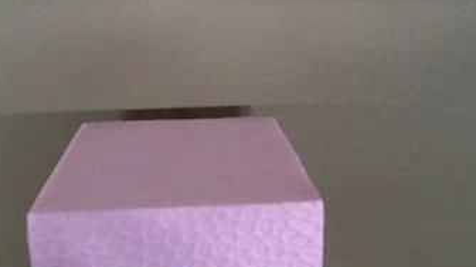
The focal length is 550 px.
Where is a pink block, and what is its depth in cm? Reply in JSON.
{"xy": [177, 230], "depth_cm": 10.8}
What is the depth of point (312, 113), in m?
0.181
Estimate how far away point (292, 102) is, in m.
0.179
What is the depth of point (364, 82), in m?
0.179
